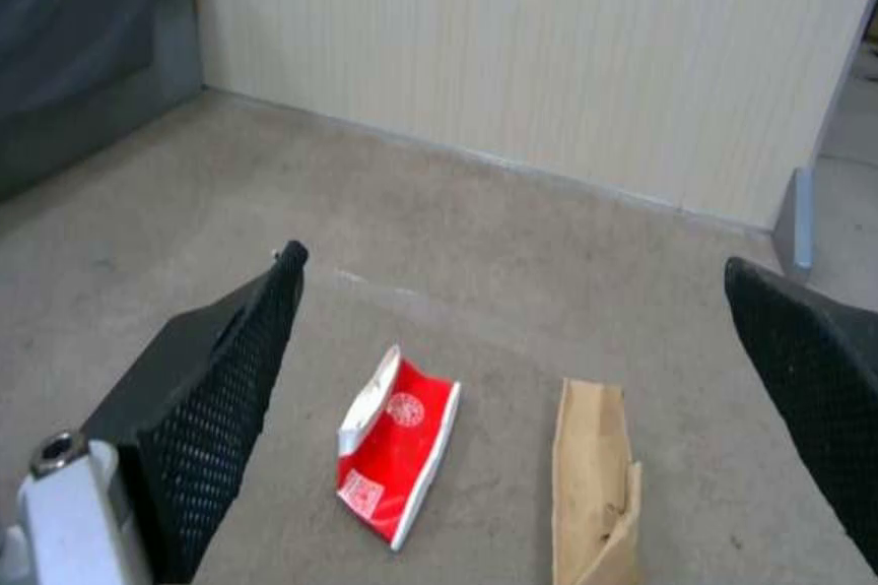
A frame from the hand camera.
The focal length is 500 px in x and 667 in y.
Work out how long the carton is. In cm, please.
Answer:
It measures roughly 15.0 cm.
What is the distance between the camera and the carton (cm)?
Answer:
49.4 cm, roughly.
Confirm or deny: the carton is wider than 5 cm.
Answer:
yes
